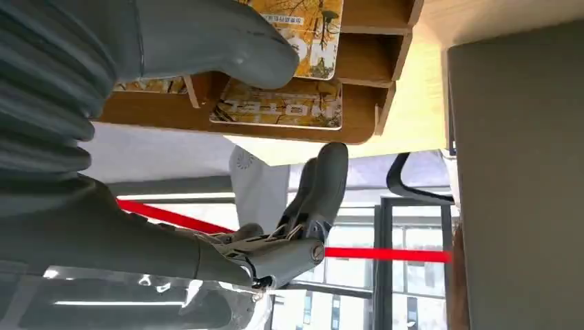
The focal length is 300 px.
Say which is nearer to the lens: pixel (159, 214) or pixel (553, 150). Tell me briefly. It's pixel (553, 150).
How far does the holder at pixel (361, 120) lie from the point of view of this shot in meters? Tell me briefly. I'd estimate 0.161 m.
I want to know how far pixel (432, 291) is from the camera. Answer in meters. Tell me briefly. Pixel (432, 291) sits about 3.081 m away.
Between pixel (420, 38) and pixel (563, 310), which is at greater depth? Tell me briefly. Pixel (420, 38), I'd say.
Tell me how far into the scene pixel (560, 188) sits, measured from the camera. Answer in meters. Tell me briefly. Roughly 0.155 m.
